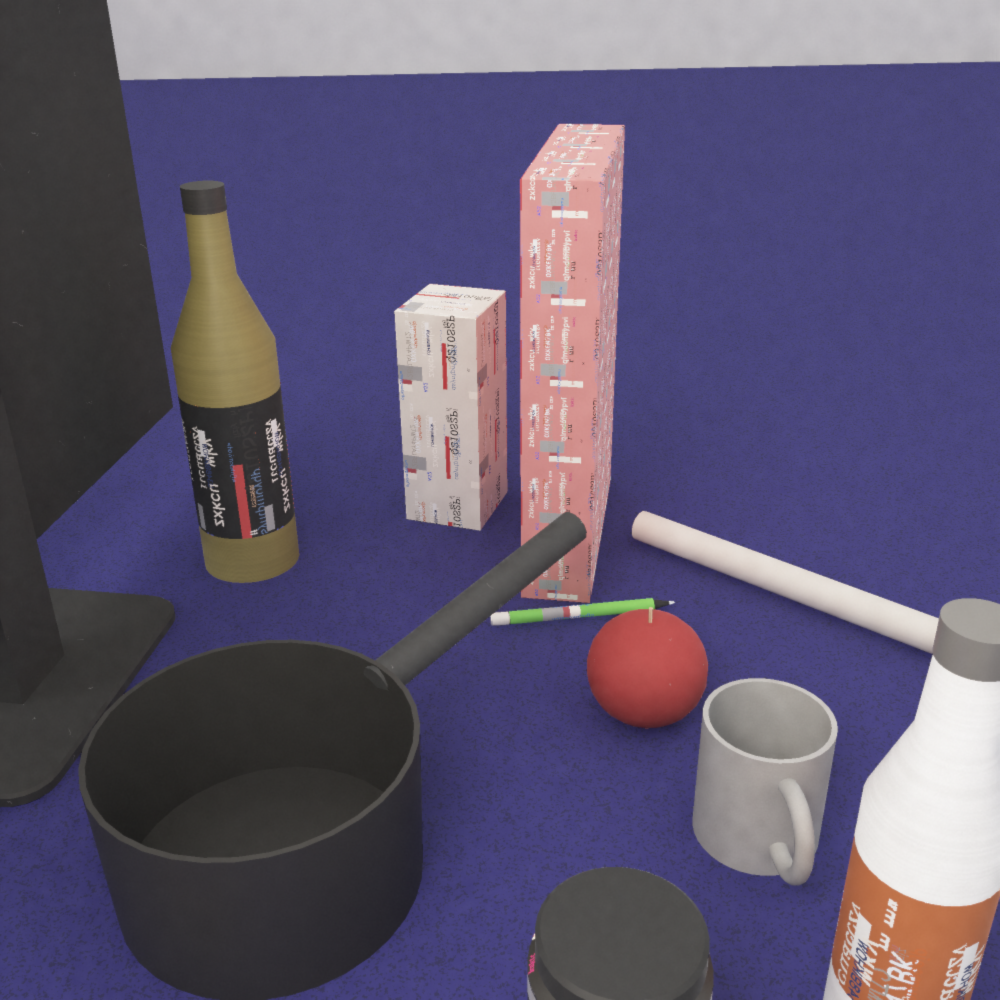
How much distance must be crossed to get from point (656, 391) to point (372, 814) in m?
0.78

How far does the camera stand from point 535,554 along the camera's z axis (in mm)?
678

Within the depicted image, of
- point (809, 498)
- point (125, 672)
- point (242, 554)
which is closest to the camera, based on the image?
point (125, 672)

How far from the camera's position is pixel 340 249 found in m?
1.74

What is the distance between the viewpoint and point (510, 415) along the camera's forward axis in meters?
1.15

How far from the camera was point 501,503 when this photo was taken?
3.220 feet

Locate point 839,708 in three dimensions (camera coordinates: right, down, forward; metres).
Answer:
(0.224, 0.137, 0.724)

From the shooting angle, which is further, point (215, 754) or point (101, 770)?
point (215, 754)

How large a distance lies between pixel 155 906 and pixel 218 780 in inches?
5.98

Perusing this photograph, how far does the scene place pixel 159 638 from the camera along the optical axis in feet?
2.60

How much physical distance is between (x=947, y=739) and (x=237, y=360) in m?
0.55

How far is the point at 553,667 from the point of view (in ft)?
2.52

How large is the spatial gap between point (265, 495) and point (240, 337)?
0.13 meters

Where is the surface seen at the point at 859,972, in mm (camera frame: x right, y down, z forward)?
(155, 204, 475)

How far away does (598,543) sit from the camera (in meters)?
0.90

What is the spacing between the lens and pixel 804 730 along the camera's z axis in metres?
0.62

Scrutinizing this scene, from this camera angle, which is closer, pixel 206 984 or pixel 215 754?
pixel 206 984
